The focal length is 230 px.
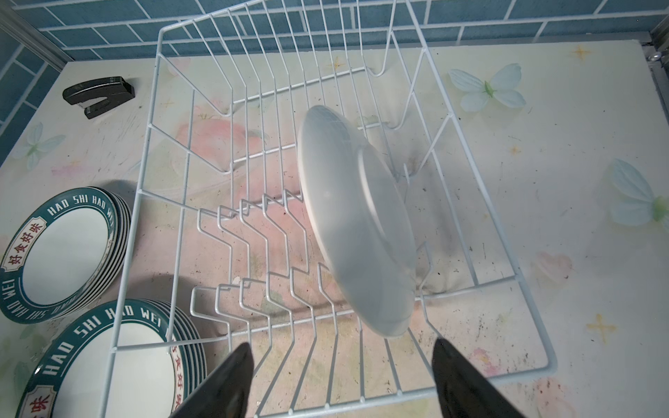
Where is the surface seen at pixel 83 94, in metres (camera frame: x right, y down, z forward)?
(-0.481, -0.218, 0.441)

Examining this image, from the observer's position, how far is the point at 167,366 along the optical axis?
279 mm

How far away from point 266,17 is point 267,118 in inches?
7.39

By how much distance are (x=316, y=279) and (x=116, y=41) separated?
67.5 cm

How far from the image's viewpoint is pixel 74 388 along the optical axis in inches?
10.58

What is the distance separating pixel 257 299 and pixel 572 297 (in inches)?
14.48

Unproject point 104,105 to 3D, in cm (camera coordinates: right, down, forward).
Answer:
(-46.6, -21.2, 46.5)

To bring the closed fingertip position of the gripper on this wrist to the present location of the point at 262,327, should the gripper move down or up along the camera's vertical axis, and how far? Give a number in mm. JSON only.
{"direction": "down", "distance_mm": 77}

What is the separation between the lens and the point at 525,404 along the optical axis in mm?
235

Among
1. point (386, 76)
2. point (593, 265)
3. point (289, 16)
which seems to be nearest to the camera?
point (593, 265)

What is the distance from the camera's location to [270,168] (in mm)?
370

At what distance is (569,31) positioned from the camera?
15.27 inches

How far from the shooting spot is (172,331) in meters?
0.246

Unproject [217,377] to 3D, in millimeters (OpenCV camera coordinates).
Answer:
(-40, 49, 77)

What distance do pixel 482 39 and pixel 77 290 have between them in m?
0.724

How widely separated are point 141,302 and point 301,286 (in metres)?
0.188

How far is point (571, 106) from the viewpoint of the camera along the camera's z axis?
331mm

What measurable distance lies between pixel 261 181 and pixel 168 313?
199 millimetres

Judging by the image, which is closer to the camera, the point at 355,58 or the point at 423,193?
the point at 423,193

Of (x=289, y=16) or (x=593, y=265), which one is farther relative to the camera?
(x=289, y=16)

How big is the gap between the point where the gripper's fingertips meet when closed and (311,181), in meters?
0.081

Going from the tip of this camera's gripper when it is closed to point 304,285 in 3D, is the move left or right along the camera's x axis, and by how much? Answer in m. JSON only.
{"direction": "left", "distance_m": 0.046}

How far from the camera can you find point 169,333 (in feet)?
0.801

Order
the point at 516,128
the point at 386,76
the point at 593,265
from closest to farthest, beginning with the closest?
the point at 593,265 < the point at 516,128 < the point at 386,76

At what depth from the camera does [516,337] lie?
25.4cm

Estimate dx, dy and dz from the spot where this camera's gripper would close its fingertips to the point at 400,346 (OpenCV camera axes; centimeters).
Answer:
(6.9, 8.4, 17.3)

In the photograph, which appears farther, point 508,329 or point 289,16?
point 289,16
